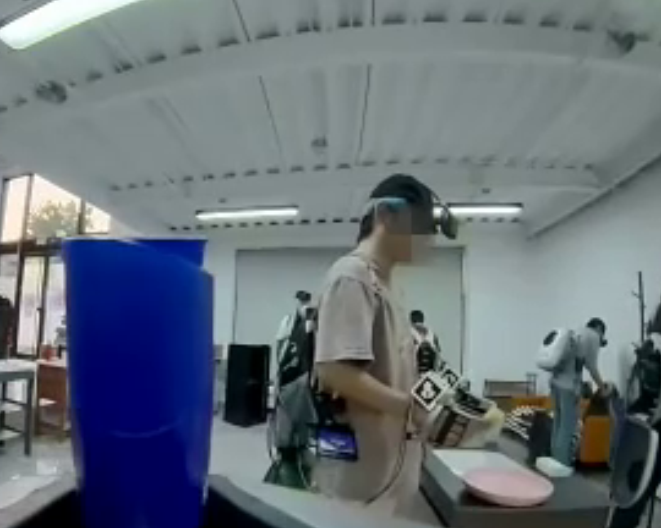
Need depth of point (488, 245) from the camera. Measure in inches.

It's about 210.4 in away.

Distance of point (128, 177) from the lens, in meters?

That's 3.648 m.

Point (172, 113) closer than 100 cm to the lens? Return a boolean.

false

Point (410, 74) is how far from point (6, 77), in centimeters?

Close to 279.0 cm.

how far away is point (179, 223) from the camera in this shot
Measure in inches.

181.6 in, roughly.

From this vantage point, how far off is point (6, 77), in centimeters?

Approximately 173.8 cm.

